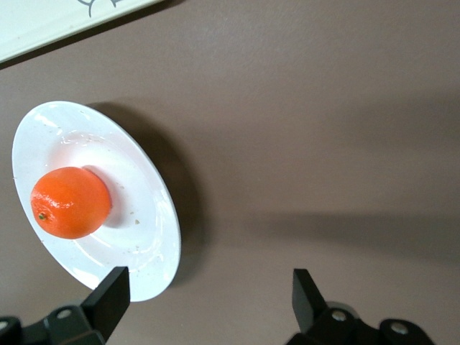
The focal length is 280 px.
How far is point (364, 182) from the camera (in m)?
0.204
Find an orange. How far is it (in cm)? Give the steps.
Position in the image: (70, 204)
Edge pixels: (59, 169), (82, 236)
Size in the image = sqrt((82 - 59)^2 + (236 - 169)^2) = 71 px
Physical size ≈ 7.2 cm
Depth = focal length * physical size / size in the image = 280 * 7.2 / 71 = 28.4 cm
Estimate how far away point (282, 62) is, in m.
0.197
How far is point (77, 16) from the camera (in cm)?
24.6
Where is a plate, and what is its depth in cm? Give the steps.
Position in the image: (60, 134)
Edge pixels: (30, 111), (162, 291)
Size in the image = sqrt((162 - 30)^2 + (291 - 111)^2) = 223 px
Physical size ≈ 21.6 cm
Depth = focal length * physical size / size in the image = 280 * 21.6 / 223 = 27.1 cm
